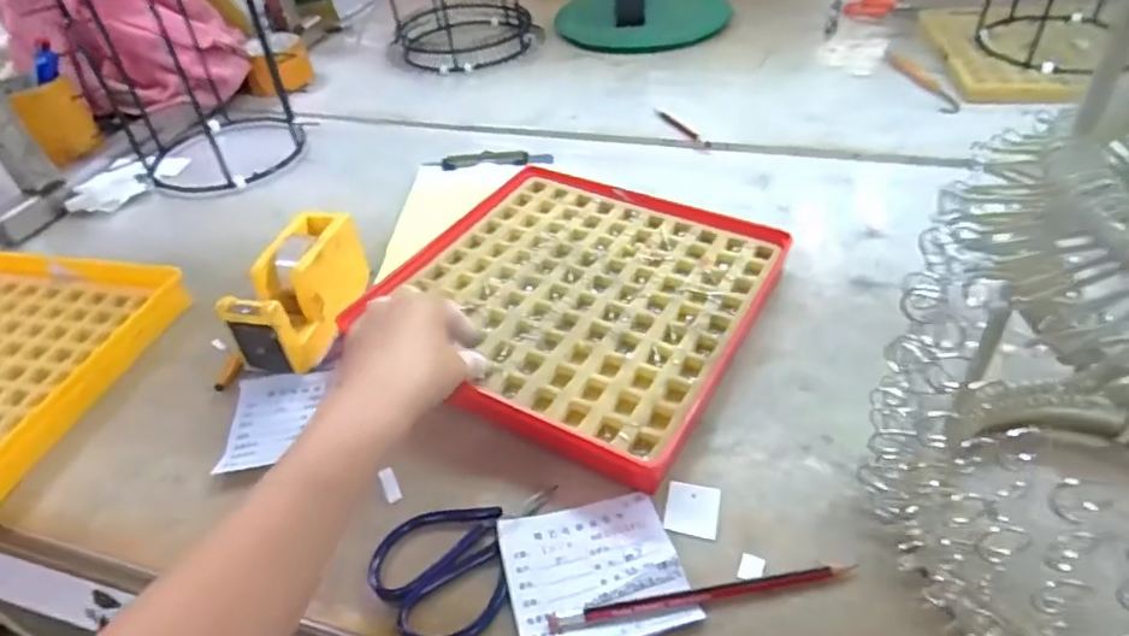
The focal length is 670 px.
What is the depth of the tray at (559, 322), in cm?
54.7
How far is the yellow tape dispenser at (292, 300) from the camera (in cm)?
54.2
